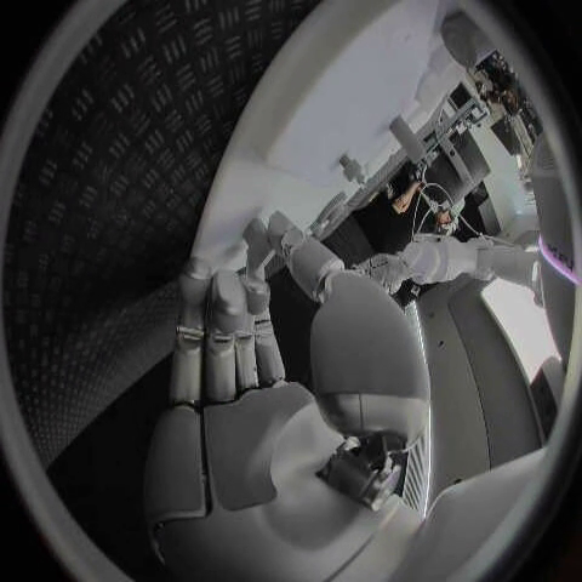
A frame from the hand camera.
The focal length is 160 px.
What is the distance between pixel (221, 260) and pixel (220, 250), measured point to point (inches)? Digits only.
0.6
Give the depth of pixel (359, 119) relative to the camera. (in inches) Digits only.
2.7
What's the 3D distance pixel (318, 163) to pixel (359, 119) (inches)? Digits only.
1.3
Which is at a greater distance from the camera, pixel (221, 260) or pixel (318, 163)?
pixel (221, 260)
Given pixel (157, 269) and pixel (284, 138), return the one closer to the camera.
pixel (284, 138)
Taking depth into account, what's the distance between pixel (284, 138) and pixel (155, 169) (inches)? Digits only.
1.8
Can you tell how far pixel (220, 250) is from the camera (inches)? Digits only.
4.5
